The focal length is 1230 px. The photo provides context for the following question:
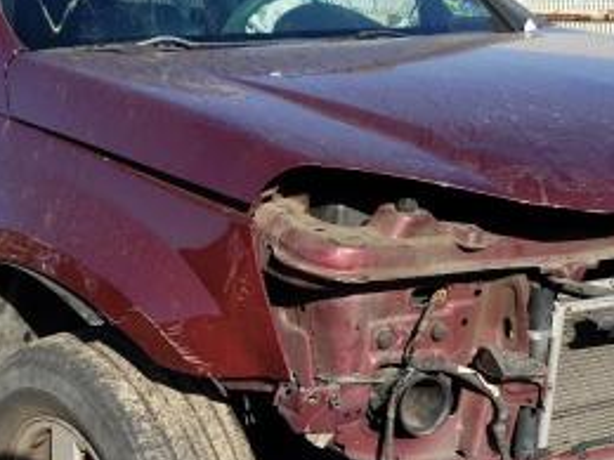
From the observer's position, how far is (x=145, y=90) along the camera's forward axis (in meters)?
2.38

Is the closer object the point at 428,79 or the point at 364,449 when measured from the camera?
the point at 364,449

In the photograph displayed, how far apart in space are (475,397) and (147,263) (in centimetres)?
66

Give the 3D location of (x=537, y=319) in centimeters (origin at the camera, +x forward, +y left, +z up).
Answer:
(233, -43, -17)

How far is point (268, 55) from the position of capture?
9.34ft

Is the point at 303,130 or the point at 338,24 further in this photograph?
the point at 338,24

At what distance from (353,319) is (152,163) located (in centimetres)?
47

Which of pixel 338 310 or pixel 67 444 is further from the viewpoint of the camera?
pixel 67 444

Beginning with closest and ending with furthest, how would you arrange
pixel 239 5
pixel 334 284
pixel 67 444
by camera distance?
pixel 334 284, pixel 67 444, pixel 239 5

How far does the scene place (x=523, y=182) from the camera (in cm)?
212

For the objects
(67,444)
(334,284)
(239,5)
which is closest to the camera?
(334,284)

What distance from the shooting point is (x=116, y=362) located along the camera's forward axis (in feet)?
8.06

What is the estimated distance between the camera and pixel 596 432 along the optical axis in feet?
8.01

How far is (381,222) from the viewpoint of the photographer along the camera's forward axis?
84.7 inches

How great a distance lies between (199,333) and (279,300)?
0.50 ft

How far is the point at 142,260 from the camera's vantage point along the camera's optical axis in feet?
7.35

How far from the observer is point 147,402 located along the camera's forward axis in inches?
92.7

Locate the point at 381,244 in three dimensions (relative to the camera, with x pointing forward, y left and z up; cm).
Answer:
(209, -13, -2)

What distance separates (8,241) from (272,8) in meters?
1.12

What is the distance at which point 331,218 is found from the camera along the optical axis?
2192 millimetres

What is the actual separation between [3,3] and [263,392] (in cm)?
121

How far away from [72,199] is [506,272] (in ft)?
2.78

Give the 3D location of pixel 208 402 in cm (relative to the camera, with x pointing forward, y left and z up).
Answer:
(238, 19, -34)
